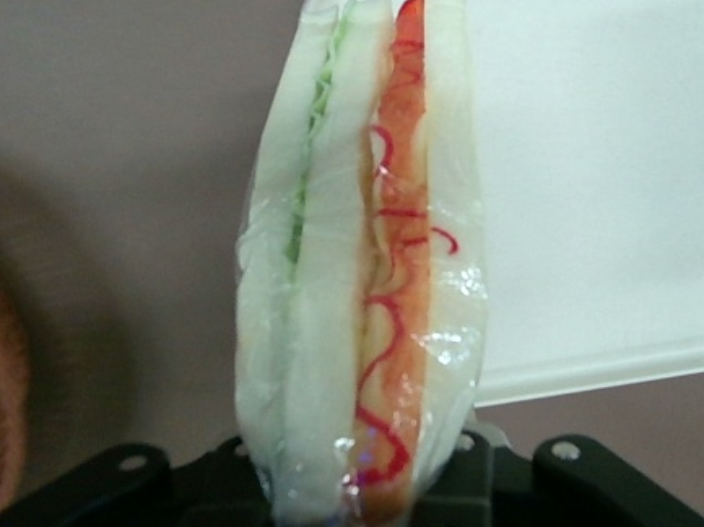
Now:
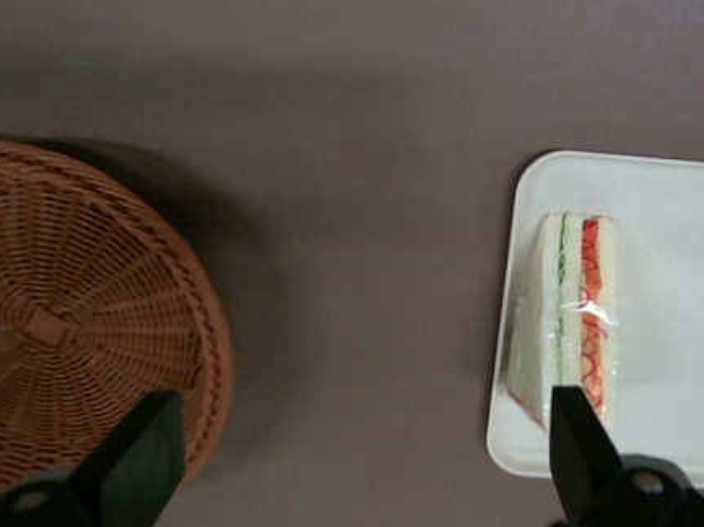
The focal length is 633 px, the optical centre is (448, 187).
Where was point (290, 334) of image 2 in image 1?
[106, 305]
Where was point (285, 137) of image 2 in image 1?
[9, 56]
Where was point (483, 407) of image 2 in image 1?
hidden
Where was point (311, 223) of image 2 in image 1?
[80, 159]
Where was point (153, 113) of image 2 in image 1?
out of view
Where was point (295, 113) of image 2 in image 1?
[9, 21]
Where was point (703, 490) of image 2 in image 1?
[676, 384]
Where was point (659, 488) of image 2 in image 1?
on the gripper
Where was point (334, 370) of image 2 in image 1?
[174, 337]
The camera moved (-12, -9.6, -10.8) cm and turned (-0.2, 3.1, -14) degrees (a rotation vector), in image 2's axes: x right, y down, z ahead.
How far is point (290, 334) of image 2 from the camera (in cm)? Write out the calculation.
Match in image 1: (106, 305)
Lens distortion: small
Corrected for the turn = (106, 305) rotated by (0.2, -3.1, 14) degrees = (42, 213)
Parallax in x = 42 - 290 = -248 px
Pixels from centre = 42 - 448 = -406 px
Depth = (focal length * move right - pixels from centre * move ahead) / parallax = (633 * (-12) - (-406) * (-10.8)) / (-248) = (-7596 - 4384.8) / (-248) = -11980.8 / (-248) = 48.3 cm
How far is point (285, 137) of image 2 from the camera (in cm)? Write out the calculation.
Match in image 1: (9, 56)
Lens distortion: small
Corrected for the turn = (9, 56) rotated by (0.2, -3.1, 14) degrees = (4, -62)
Parallax in x = 4 - 285 = -281 px
Pixels from centre = 4 - 448 = -444 px
Depth = (focal length * move right - pixels from centre * move ahead) / parallax = (633 * (-12) - (-444) * (-10.8)) / (-281) = (-7596 - 4795.2) / (-281) = -12391.2 / (-281) = 44.1 cm
